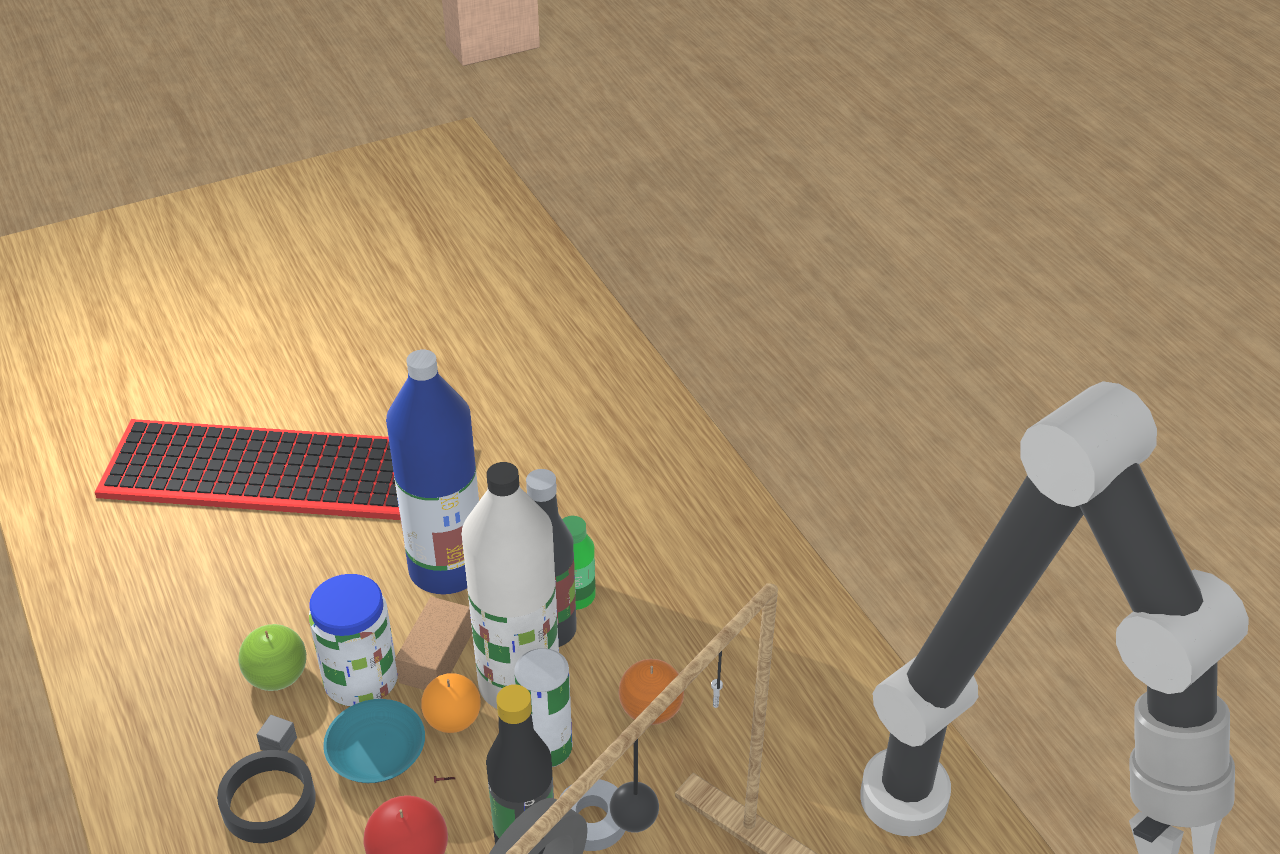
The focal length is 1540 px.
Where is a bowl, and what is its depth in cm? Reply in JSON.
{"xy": [374, 740], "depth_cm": 159.2}
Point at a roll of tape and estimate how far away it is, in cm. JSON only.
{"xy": [276, 825], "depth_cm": 149.4}
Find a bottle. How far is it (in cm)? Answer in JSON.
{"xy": [508, 579], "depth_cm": 147.9}
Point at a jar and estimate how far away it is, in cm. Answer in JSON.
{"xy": [353, 639], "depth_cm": 155.0}
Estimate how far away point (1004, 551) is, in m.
1.203
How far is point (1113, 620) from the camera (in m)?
2.719
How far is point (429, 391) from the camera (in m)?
1.571
